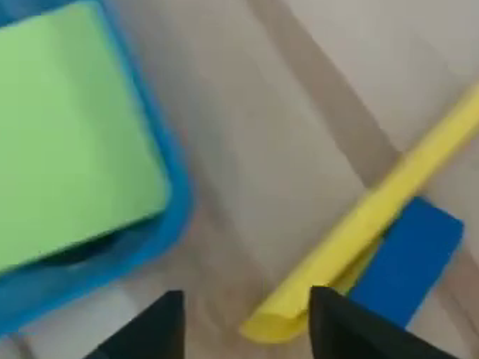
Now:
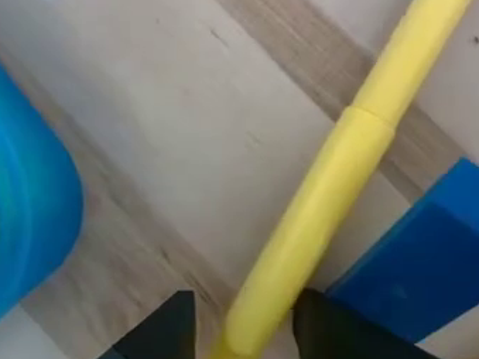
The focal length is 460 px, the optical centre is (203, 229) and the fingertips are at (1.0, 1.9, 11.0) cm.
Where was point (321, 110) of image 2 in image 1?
[359, 179]
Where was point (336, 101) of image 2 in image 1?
[370, 176]
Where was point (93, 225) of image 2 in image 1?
[191, 228]
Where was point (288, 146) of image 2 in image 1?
[335, 201]
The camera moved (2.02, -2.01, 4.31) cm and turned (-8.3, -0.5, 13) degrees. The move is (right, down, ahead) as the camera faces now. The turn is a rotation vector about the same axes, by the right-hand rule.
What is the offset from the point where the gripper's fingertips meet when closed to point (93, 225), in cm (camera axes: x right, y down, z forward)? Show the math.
In image 1: (191, 228)
Lens distortion: small
Corrected for the turn = (191, 228) rotated by (8.3, 0.5, -13) degrees = (187, 164)
Disparity in x = 187 - 93 = 94 px
Pixels from centre = 187 - 203 = -16 px
Depth = (focal length * move right - pixels from centre * move ahead) / disparity = (460 * 2.02 - (-16) * 4.31) / 94 = (929.2 - (-68.96)) / 94 = 998.16 / 94 = 10.6 cm
Right of the camera = (x - centre x) * depth / focal length = (93 - 203) * 10.6 / 460 = -2.5 cm
Down from the camera = (y - centre y) * depth / focal length = (225 - 229) * 10.6 / 460 = -0.1 cm
Offset = (right, down, depth) - fingertips = (-2.5, -0.1, 10.6) - (1.0, 1.9, 11.0) = (-3.5, -2.0, -0.4) cm
If I closed now, would that point be between the fingertips? no
